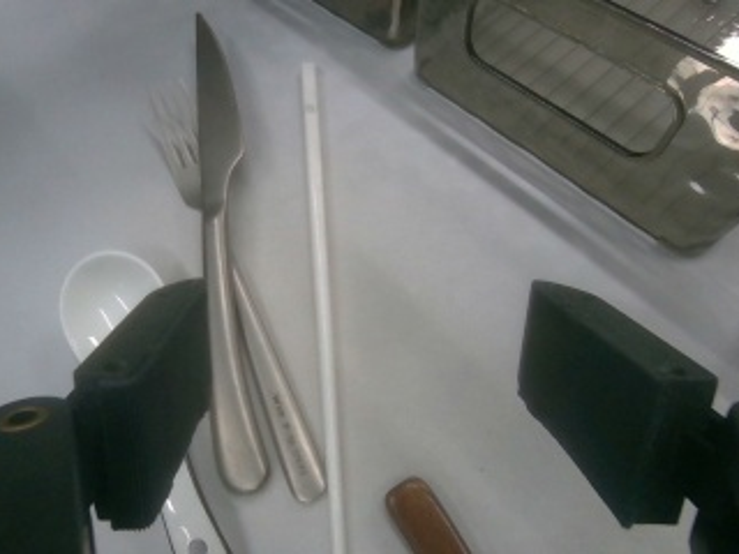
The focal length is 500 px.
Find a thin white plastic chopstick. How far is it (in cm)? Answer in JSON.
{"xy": [308, 72], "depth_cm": 25.8}
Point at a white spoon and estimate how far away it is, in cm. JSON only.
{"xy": [112, 280], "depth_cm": 19.9}
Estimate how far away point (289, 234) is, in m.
0.219
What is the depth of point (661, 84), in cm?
15.0
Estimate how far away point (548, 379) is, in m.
0.091
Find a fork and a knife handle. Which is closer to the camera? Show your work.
Fork: at (176, 137), depth: about 25.2 cm
Knife handle: at (241, 458), depth: about 17.7 cm
Depths: 17.7 < 25.2
Answer: knife handle
